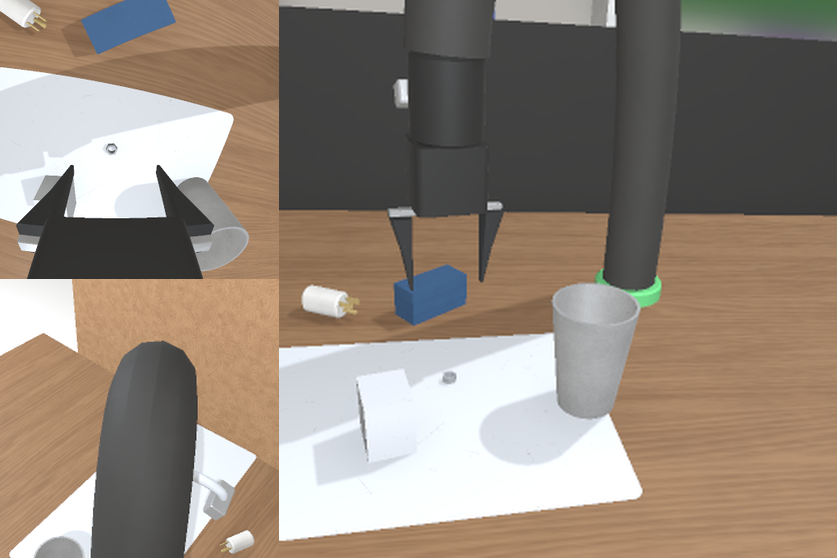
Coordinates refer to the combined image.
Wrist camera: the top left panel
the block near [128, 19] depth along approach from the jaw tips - 54 millimeters.
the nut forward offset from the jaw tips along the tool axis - 93 millimeters.
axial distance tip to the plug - 67 millimeters.
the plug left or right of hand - Left.
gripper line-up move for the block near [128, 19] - 12 millimeters right / 122 millimeters up.
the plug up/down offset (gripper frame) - 143 millimeters up.
